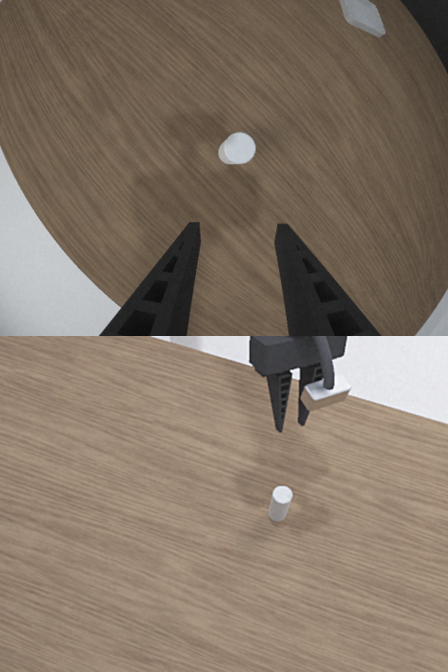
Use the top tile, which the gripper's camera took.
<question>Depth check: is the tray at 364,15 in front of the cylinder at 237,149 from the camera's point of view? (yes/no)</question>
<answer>no</answer>
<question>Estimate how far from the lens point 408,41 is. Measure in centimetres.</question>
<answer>31.1</answer>
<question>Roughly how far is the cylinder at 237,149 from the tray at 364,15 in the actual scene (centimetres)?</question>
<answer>44.3</answer>
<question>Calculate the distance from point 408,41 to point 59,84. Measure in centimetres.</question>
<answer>77.1</answer>
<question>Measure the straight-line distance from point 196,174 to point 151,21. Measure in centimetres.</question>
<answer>24.7</answer>
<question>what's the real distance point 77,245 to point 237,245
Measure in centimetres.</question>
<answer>24.2</answer>
